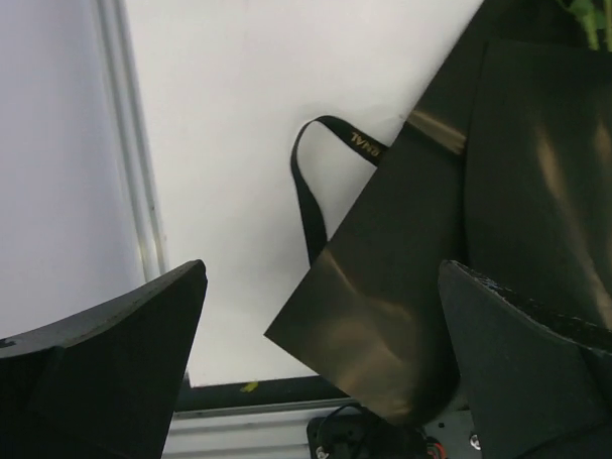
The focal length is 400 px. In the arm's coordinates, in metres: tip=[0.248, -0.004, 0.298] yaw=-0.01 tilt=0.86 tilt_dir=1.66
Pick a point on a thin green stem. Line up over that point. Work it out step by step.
Thin green stem: at (610, 44)
Going straight down, the gripper lands at: (356, 230)
Offset right in the picture ≈ 0.245 m
Offset up in the picture ≈ 0.178 m
Picture right, in the arm's axes = (cos(yaw), sin(yaw)) = (cos(-0.01), sin(-0.01)) = (1.000, -0.010)
Picture up, in the arm's axes = (-sin(yaw), cos(yaw)) = (0.010, 1.000)
Move = offset right × picture right + offset up × picture up = 0.245 × (1.000, -0.010) + 0.178 × (0.010, 1.000) = (0.247, 0.176) m
Target = tip + move = (0.248, -0.004) + (0.247, 0.176) = (0.495, 0.172) m
Distance to move = √(0.247² + 0.176²) = 0.303 m
Lined up before the move (within 0.02 m)? 0.303 ≥ 0.02, so no
